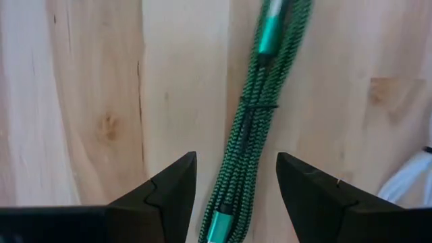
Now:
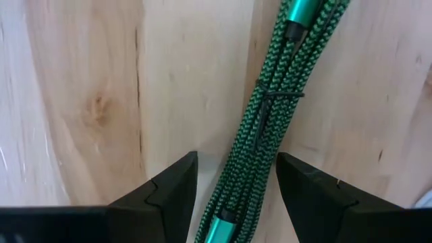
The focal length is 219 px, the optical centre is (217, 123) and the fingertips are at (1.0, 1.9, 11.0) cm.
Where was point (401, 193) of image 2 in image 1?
[364, 185]
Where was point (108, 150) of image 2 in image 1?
[115, 160]
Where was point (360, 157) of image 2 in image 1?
[326, 157]
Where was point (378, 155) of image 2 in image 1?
[340, 154]
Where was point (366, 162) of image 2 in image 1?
[331, 160]
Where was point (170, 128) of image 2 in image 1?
[166, 140]
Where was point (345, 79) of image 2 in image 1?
[305, 94]
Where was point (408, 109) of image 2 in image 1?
[359, 115]
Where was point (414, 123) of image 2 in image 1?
[365, 126]
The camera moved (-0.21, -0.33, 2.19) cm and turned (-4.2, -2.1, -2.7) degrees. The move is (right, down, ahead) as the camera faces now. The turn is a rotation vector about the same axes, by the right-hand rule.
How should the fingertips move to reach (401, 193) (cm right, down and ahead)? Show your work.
Match in image 1: (364, 185)
Lens distortion: small
Corrected for the turn = (364, 185) rotated by (4.2, 2.1, 2.7) degrees = (370, 176)
Shift in x = 370 - 401 = -31 px
Pixels from centre = 370 - 217 = 153 px
Depth = (focal length · move right - pixels from centre · move ahead) / shift = (219 · (-0.21) - 153 · 2.19) / (-31) = (-45.99 - 335.07) / (-31) = -381.06 / (-31) = 12.3 cm
Right of the camera ≈ 10.5 cm
Down from the camera ≈ 4.0 cm
From the fingertips = (right, down, depth) - fingertips = (10.5, 4.0, 12.3) - (1.0, 1.9, 11.0) = (9.5, 2.1, 1.3) cm
Would closing now pinch that exact spot? no
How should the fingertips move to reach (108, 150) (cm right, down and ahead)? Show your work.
Match in image 1: (115, 160)
Lens distortion: small
Corrected for the turn = (115, 160) rotated by (4.2, 2.1, 2.7) degrees = (124, 139)
Shift in x = 124 - 108 = 16 px
Pixels from centre = 124 - 217 = -93 px
Depth = (focal length · move right - pixels from centre · move ahead) / shift = (219 · (-0.21) - (-93) · 2.19) / 16 = (-45.99 - (-203.67)) / 16 = 157.68 / 16 = 9.9 cm
Right of the camera = (x - centre x) · depth / focal length = (108 - 217) · 9.9 / 219 = -4.9 cm
Down from the camera = (y - centre y) · depth / focal length = (150 - 123) · 9.9 / 219 = 1.2 cm
From the fingertips = (right, down, depth) - fingertips = (-4.9, 1.2, 9.9) - (1.0, 1.9, 11.0) = (-5.9, -0.7, -1.1) cm
Would closing now pinch that exact spot? no
